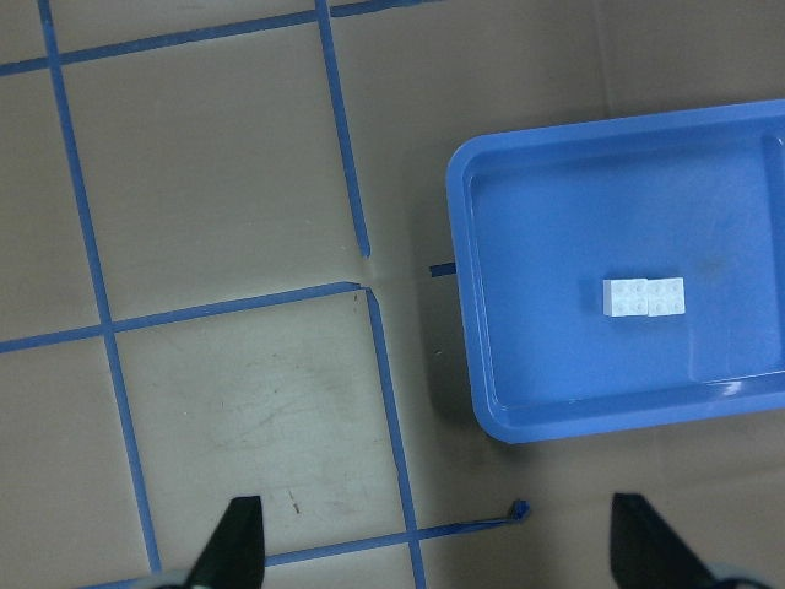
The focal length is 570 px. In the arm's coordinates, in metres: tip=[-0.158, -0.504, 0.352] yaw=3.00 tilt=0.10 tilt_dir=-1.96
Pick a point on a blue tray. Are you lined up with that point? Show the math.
Blue tray: pixel (559, 209)
Spot straight below the gripper: (403, 353)
Error right in the image ~ 0.144 m
Error up in the image ~ 0.127 m
Image right, in the arm's axes = (cos(yaw), sin(yaw)) = (cos(3.00), sin(3.00)) = (-0.990, 0.141)
Image up, in the arm's axes = (-sin(yaw), cos(yaw)) = (-0.141, -0.990)
Move = error right * image right + error up * image up = 0.144 * (-0.990, 0.141) + 0.127 * (-0.141, -0.990) = (-0.160, -0.105) m
New position = tip + move = (-0.158, -0.504) + (-0.160, -0.105) = (-0.318, -0.609) m
Length of the move = sqrt((-0.160)**2 + (-0.105)**2) = 0.191 m
Lined up (within 0.02 m)? 0.191 >= 0.02, so no
